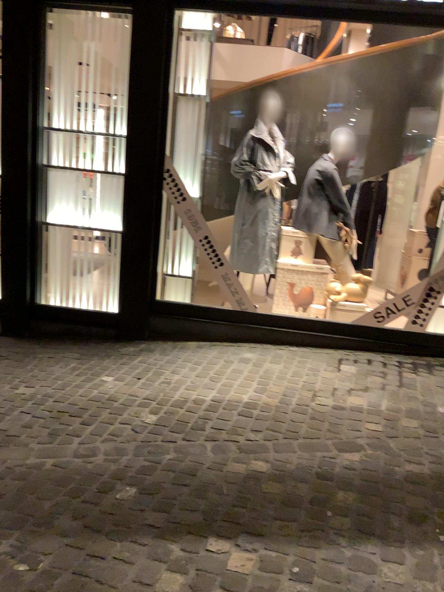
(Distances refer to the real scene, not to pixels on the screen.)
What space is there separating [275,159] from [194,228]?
0.98 metres

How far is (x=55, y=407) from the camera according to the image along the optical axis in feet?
9.71

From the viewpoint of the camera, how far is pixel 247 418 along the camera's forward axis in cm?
285

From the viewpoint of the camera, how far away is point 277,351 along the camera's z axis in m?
3.86

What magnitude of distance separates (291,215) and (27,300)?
96.0 inches

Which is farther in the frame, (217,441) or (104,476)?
(217,441)

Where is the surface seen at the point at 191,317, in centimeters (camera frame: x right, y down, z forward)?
(-25, 23, 416)

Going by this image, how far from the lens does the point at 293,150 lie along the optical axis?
180 inches

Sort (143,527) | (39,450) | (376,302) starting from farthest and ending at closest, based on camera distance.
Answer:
(376,302) > (39,450) > (143,527)

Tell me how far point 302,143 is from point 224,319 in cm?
181

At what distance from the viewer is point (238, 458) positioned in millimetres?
2434

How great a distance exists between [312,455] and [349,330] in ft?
5.76

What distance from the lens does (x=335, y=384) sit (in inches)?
131

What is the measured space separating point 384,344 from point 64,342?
2.60 m

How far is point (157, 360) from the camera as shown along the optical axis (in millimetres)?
3637

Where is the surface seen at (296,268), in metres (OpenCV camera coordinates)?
(0.66, -0.19, 4.37)

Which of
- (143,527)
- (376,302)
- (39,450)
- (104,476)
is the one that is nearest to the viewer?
(143,527)

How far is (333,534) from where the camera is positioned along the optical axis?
188cm

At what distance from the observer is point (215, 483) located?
2217 millimetres

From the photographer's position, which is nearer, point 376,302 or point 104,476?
point 104,476

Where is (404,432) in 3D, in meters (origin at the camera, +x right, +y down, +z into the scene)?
(1.00, 0.78, 2.69)

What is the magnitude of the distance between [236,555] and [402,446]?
1187 millimetres

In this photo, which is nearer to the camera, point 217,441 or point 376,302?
point 217,441
